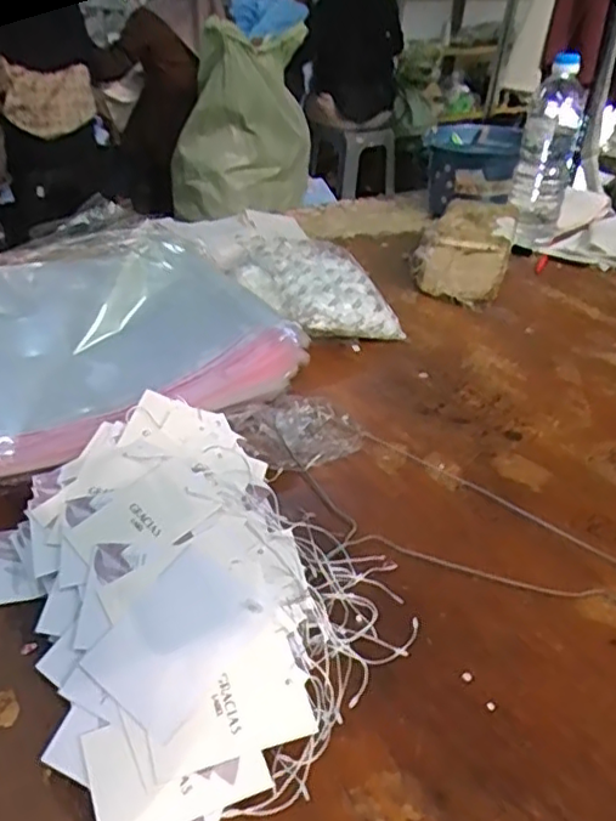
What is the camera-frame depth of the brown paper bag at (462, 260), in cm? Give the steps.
Opposite edges: (462, 199), (462, 305)
Physical size parallel to the image plane ~ 14.9 cm
Size in pixels = 305 - 199 = 106 px
Focal length ~ 680 px
Distance = focal length * physical size / size in pixels = 680 * 14.9 / 106 = 95.6 cm
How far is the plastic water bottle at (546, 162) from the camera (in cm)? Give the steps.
Opposite edges: (570, 52), (526, 248)
Physical size parallel to the image plane ~ 29.1 cm
Size in pixels = sqrt((570 - 526)**2 + (248 - 52)**2) = 201 px
Distance = focal length * physical size / size in pixels = 680 * 29.1 / 201 = 98.4 cm
